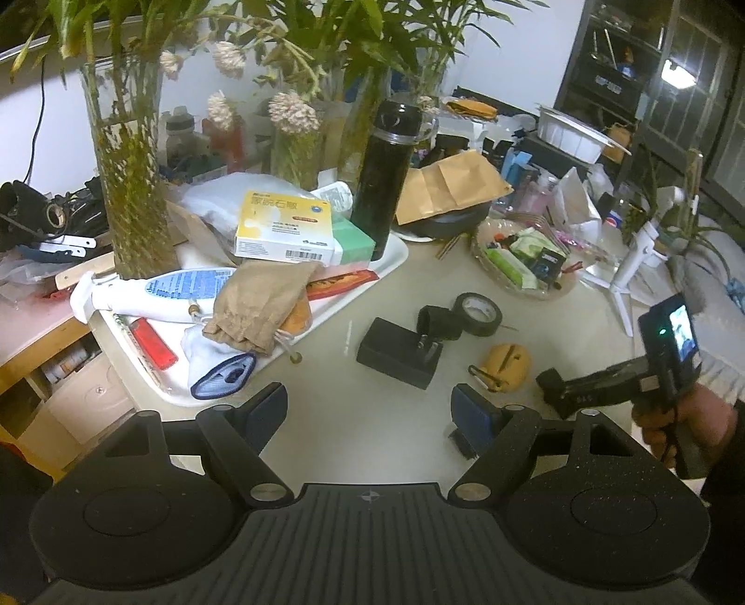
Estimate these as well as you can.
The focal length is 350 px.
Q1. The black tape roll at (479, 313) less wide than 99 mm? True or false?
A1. True.

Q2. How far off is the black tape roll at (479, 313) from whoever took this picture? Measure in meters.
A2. Roughly 0.482 m.

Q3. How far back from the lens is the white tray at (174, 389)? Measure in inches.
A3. Approximately 11.4 in.

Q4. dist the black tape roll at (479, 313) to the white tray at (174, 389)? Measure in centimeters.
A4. About 40.3 cm.

